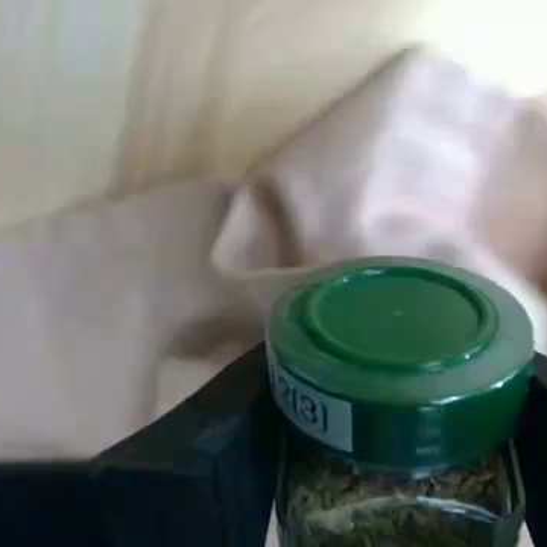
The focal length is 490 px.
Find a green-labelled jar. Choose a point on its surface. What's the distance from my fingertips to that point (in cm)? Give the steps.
Where the fingertips would meet: pixel (388, 356), depth ~ 10.9 cm
Green-labelled jar: pixel (398, 335), depth ~ 7.6 cm
Ahead = object depth - fingertip depth = 7.6 - 10.9 = -3.3 cm
Right of the fingertips ~ -0.2 cm
Down from the fingertips ~ -0.9 cm
Distance = sqrt(ahead**2 + right**2 + down**2) = sqrt((-3.3)**2 + (-0.2)**2 + (-0.9)**2) = 3.4 cm
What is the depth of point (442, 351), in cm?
7.2
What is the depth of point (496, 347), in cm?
7.5
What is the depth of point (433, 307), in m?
0.08
